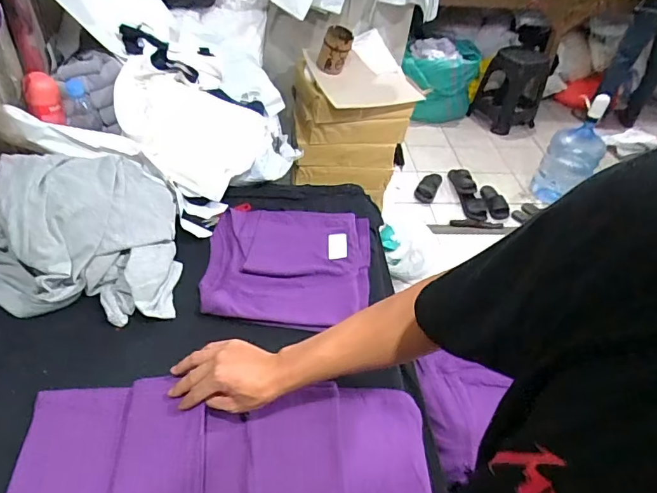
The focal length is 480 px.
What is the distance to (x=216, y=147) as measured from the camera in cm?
98.5

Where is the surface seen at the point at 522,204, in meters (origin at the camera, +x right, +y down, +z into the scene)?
(1.053, -0.224, 2.735)

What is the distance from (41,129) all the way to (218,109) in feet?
1.160

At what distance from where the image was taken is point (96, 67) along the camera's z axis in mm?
921

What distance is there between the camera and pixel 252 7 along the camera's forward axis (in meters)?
1.522

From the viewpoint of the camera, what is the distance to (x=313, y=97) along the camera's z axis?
1530 millimetres

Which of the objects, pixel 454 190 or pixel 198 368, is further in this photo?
pixel 454 190

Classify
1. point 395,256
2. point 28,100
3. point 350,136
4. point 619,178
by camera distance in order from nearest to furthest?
1. point 619,178
2. point 28,100
3. point 350,136
4. point 395,256

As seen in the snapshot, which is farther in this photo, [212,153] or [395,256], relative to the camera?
[395,256]

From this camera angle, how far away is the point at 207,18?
1.351m

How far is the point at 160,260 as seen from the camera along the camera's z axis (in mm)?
801

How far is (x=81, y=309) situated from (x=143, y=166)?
1.019 feet

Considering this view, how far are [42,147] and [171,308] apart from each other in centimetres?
41.1

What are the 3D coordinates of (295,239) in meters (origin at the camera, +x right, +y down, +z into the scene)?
(-0.064, -0.013, 0.899)

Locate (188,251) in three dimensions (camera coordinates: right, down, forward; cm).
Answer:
(-26.1, 1.0, 86.9)

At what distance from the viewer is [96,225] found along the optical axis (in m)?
0.762

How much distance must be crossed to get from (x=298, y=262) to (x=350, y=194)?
0.264 metres

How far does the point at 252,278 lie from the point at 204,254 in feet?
0.426

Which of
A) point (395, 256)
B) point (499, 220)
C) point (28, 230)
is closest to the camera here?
point (28, 230)

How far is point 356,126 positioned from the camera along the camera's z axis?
5.096 ft

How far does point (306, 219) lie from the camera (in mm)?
949

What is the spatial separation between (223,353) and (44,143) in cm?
57.9

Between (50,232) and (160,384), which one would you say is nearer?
(160,384)
